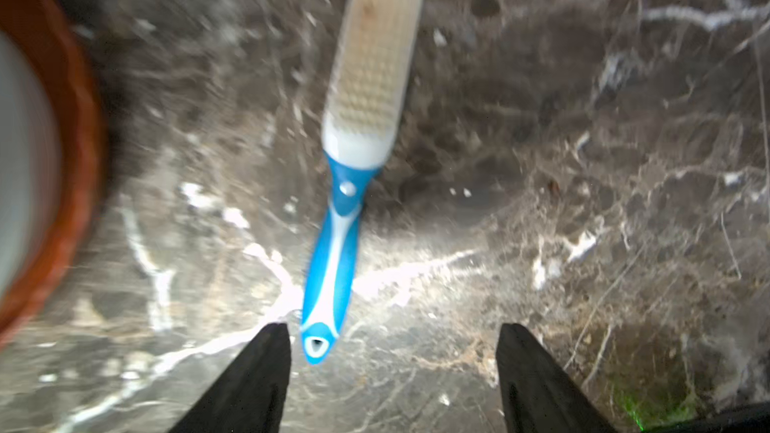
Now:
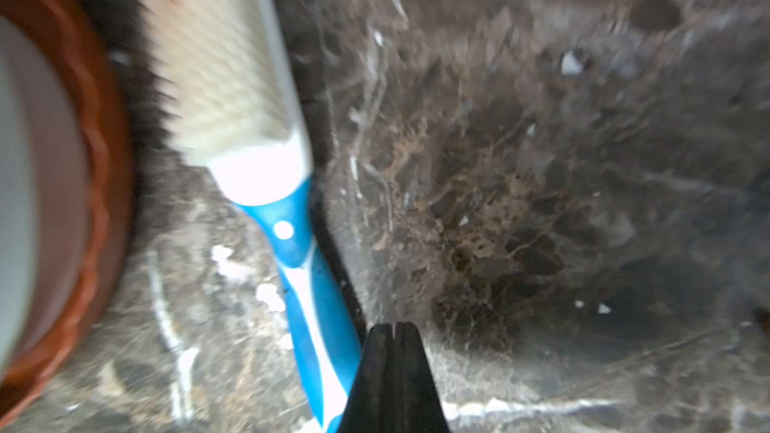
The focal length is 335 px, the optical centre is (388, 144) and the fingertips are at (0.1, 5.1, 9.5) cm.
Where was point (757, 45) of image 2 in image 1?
[538, 26]
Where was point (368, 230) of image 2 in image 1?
[311, 158]
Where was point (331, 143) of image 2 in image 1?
[279, 95]
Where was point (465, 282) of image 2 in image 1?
[381, 186]
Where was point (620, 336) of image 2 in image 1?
[477, 208]
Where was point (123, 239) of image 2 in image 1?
[96, 188]
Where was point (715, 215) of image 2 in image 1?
[523, 128]
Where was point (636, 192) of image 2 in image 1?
[481, 117]
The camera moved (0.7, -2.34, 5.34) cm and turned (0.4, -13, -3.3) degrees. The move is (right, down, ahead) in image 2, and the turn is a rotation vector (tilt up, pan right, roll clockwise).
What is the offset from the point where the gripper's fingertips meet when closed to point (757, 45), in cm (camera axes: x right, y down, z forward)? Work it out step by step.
Match in image 1: (538, 26)
Lens distortion: small
With the camera's turn undone = (538, 26) rotated by (-0.4, 13, 3.3) degrees = (649, 24)
Shift in x = 649 - 757 = -108 px
Pixels from centre = 649 - 388 = 261 px
Depth = (focal length * move right - pixels from centre * move ahead) / shift = (335 * 0.7 - 261 * 5.34) / (-108) = (234.5 - 1393.74) / (-108) = -1159.24 / (-108) = 10.7 cm
Right of the camera ~ 11.9 cm
Down from the camera ~ -3.0 cm
Offset = (right, down, depth) - fingertips = (11.9, -3.0, 10.7) - (0.1, 5.1, 9.5) = (11.8, -8.1, 1.2) cm
Would closing now pinch that exact spot? no
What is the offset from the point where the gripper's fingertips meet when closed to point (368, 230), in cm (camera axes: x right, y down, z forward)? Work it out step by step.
Match in image 1: (311, 158)
Lens distortion: small
With the camera's turn undone = (311, 158) rotated by (-0.4, 13, 3.3) degrees = (388, 158)
Shift in y = 158 - 230 = -72 px
Pixels from centre = 158 - 144 = 14 px
Depth = (focal length * move down - pixels from centre * move ahead) / shift = (335 * (-2.34) - 14 * 5.34) / (-72) = (-783.9 - 74.76) / (-72) = -858.66 / (-72) = 11.9 cm
Right of the camera ~ -0.7 cm
Down from the camera ~ 2.9 cm
Offset = (right, down, depth) - fingertips = (-0.7, 2.9, 11.9) - (0.1, 5.1, 9.5) = (-0.8, -2.2, 2.4) cm
Would closing now pinch that exact spot? no
